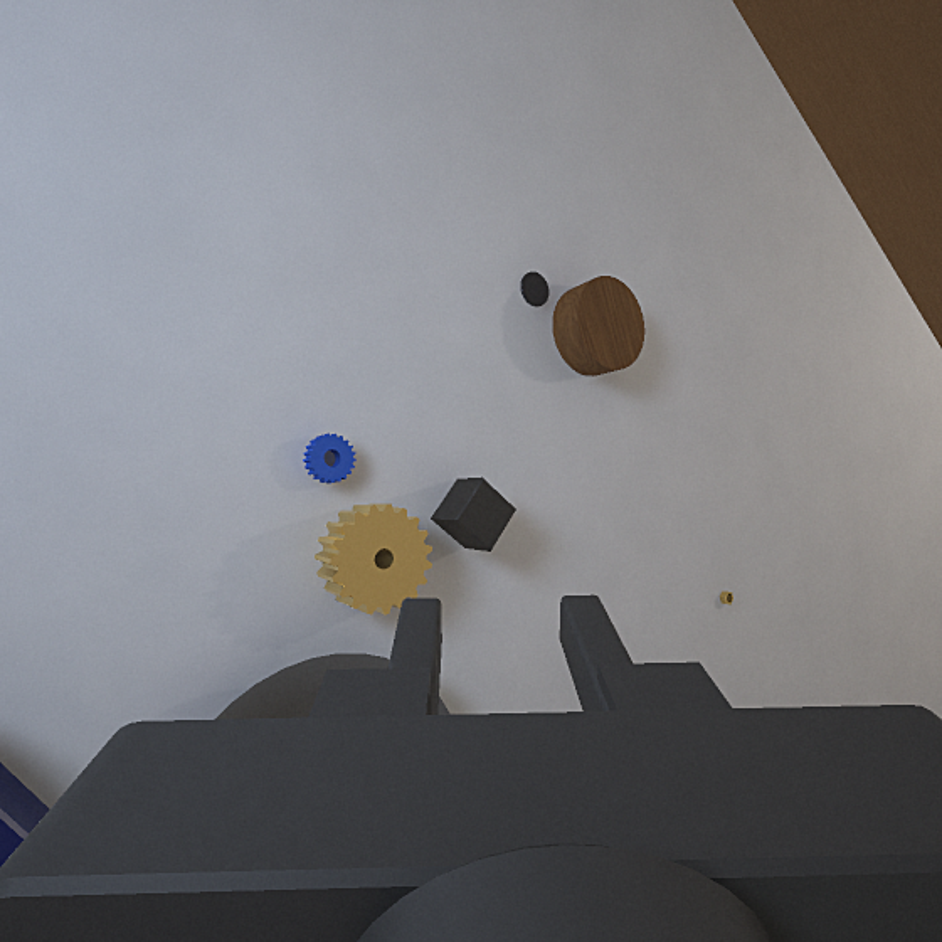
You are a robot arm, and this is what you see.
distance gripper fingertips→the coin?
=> about 256 millimeters
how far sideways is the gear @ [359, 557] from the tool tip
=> 58 millimeters to the left
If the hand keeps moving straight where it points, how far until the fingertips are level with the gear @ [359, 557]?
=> about 111 millimeters
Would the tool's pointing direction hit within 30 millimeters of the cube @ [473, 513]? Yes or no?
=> yes
